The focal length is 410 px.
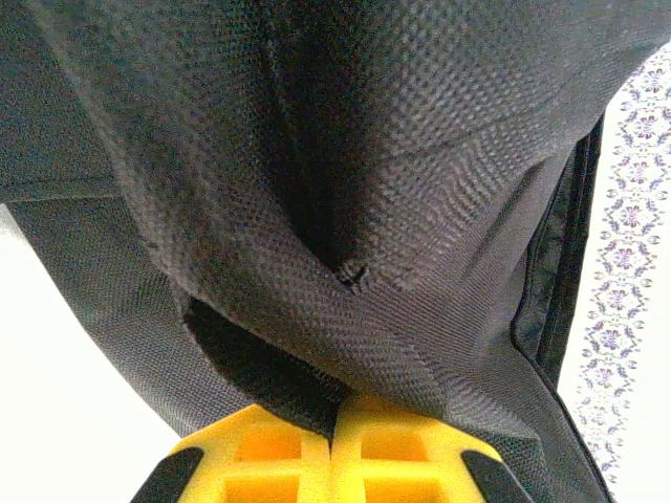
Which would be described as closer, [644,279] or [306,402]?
[306,402]

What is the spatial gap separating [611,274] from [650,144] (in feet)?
0.60

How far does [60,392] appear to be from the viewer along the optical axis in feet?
0.44

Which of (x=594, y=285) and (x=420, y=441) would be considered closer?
(x=420, y=441)

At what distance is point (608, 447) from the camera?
60.5 cm

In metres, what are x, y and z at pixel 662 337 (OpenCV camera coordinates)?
(0.453, 0.113, 0.553)

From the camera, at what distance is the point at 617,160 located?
571 mm

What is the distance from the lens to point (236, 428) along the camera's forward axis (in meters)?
0.07

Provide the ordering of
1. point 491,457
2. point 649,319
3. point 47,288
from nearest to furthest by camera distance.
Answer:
point 491,457 → point 47,288 → point 649,319

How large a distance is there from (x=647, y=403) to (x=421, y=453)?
2.247ft

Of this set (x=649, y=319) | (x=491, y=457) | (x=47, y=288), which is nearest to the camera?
(x=491, y=457)

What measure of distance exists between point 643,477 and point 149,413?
71.2cm

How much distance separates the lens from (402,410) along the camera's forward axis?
0.08 meters

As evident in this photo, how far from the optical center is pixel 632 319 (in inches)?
22.58

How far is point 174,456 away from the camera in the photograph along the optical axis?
0.06 metres

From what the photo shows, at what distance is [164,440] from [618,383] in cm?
65.6

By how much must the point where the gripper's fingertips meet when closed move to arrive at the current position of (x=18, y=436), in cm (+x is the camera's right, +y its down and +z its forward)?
(-9.8, 2.3, 3.4)

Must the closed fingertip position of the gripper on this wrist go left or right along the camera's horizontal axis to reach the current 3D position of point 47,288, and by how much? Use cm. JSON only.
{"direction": "left", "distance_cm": 8.8}

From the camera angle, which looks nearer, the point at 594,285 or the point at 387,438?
the point at 387,438

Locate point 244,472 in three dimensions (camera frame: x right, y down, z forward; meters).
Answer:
(-0.012, 0.031, 0.059)

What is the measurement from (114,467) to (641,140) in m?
0.68

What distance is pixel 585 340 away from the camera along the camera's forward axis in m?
0.61

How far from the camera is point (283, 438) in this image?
0.07 metres

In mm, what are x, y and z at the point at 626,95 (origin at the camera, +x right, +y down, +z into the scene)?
(408, -218, 559)

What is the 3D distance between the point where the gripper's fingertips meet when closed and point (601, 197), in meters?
0.64

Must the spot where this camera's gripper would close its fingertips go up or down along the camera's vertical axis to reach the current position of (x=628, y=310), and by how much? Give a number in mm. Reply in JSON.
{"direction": "down", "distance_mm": 45}
